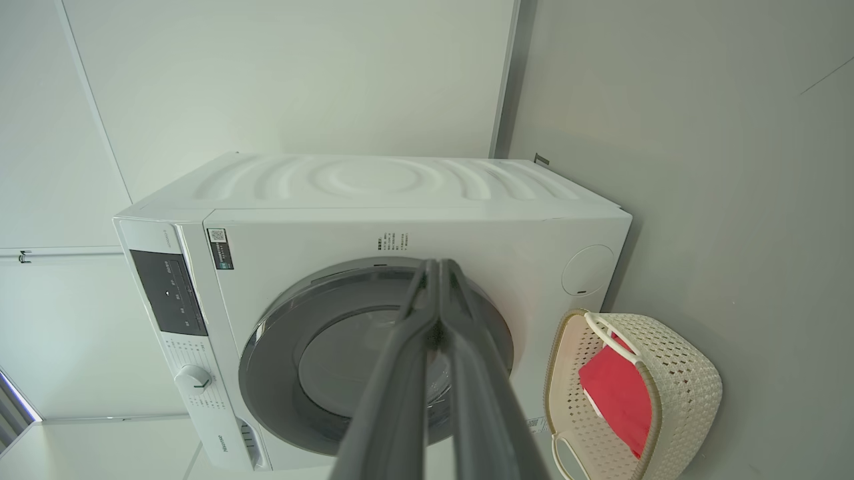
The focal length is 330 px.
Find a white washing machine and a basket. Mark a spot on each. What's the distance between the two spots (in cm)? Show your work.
White washing machine: at (277, 244), depth ~ 33.3 cm
Basket: at (680, 375), depth ~ 33.0 cm
Difference in the image plane ~ 43.3 cm
Depth difference = 33.3 - 33.0 = 0.3 cm
Total distance = sqrt(difference in the image plane**2 + depth difference**2) = sqrt(43.3**2 + 0.3**2) = 43.3 cm
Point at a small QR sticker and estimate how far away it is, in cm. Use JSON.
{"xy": [217, 232], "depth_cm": 32.9}
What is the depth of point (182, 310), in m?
0.372
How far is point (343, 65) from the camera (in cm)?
71.9
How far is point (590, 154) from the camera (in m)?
0.518
